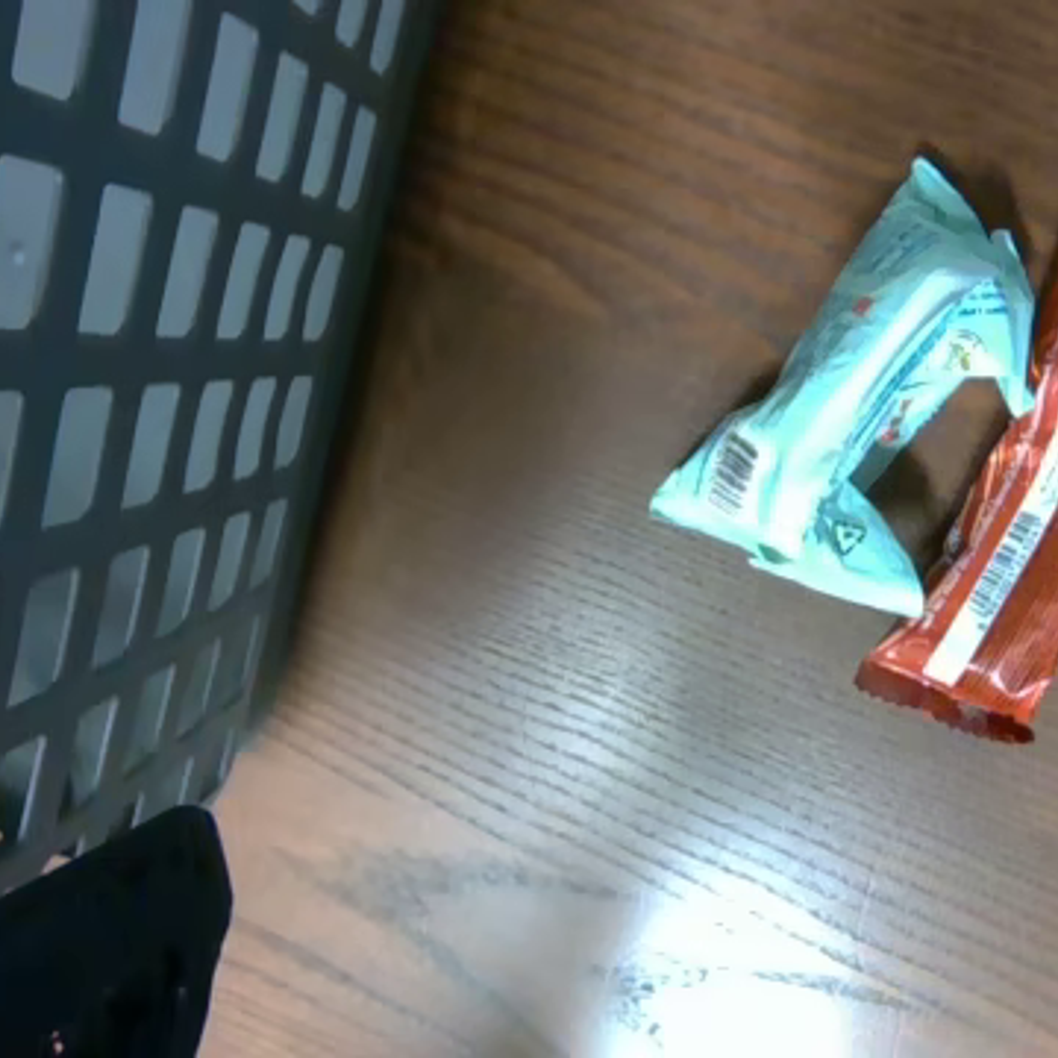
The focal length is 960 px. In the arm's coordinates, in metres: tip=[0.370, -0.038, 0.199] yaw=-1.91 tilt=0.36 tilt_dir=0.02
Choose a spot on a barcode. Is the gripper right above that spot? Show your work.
Barcode: pixel (1006, 562)
Where the gripper would land: (756, 559)
Offset right in the image ≈ 0.070 m
Offset up in the image ≈ 0.006 m
Image right, in the arm's axes = (cos(yaw), sin(yaw)) = (cos(-1.91), sin(-1.91)) = (-0.333, -0.943)
Image up, in the arm's axes = (-sin(yaw), cos(yaw)) = (0.943, -0.333)
Move = offset right × image right + offset up × image up = 0.070 × (-0.333, -0.943) + 0.006 × (0.943, -0.333) = (-0.018, -0.068) m
Goal = tip + move = (0.370, -0.038) + (-0.018, -0.068) = (0.352, -0.106) m
Length of the move = √((-0.018)² + (-0.068)²) = 0.070 m
Lined up (within 0.02 m)? 0.070 ≥ 0.02, so no
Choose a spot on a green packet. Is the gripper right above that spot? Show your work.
Green packet: pixel (921, 321)
Where the gripper would land: (756, 559)
Offset right in the image ≈ 0.042 m
Offset up in the image ≈ 0.069 m
Image right, in the arm's axes = (cos(yaw), sin(yaw)) = (cos(-1.91), sin(-1.91)) = (-0.333, -0.943)
Image up, in the arm's axes = (-sin(yaw), cos(yaw)) = (0.943, -0.333)
Move = offset right × image right + offset up × image up = 0.042 × (-0.333, -0.943) + 0.069 × (0.943, -0.333) = (0.051, -0.063) m
Goal = tip + move = (0.370, -0.038) + (0.051, -0.063) = (0.421, -0.101) m
Length of the move = √(0.051² + (-0.063)²) = 0.081 m
Lined up (within 0.02 m)? 0.081 ≥ 0.02, so no
